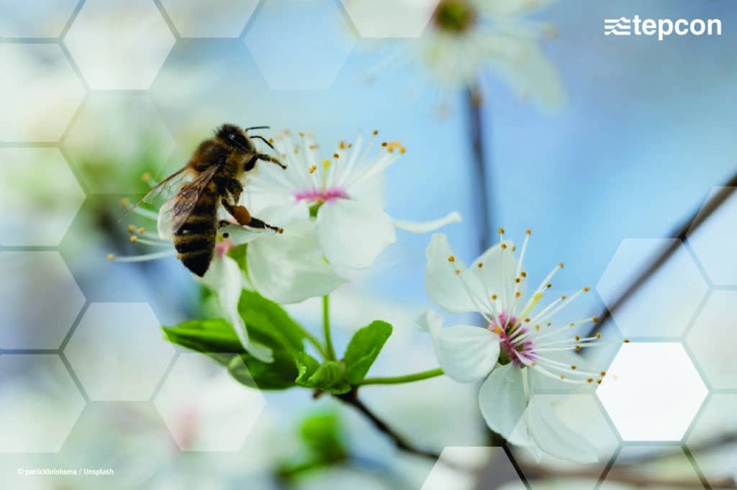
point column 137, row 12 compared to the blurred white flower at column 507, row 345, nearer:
the blurred white flower at column 507, row 345
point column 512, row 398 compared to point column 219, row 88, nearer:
point column 512, row 398
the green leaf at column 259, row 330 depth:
0.106m
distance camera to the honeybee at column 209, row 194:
0.107m
